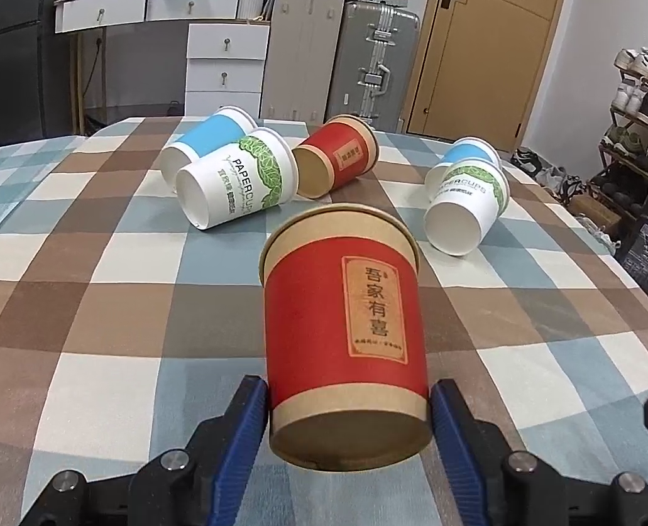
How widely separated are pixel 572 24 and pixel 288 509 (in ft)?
9.926

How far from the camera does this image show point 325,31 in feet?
4.796

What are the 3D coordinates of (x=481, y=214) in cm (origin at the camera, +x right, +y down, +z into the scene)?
(12.9, -4.1, 29.9)

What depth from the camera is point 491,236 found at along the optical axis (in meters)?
0.371

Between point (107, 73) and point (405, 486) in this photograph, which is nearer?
point (405, 486)

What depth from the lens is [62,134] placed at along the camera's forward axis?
161.1 centimetres

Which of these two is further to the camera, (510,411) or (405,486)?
(510,411)

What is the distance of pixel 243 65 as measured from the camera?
4.938ft

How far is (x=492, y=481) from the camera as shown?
0.224 feet

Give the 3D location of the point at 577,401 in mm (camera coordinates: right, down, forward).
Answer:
(169, 91, 206)

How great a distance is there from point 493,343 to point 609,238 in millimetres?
1592

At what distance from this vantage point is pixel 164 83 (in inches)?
72.13

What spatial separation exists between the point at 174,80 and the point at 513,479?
2.230m

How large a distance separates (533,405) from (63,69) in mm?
2202

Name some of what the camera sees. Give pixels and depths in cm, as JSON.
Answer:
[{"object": "checked table", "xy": [44, 331], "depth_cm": 19.6}, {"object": "red paper cup", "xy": [343, 324], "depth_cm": 11.8}]

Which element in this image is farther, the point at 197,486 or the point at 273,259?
the point at 273,259

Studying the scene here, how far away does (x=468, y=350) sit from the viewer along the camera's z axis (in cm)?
23.6

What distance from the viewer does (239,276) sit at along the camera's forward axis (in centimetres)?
26.7
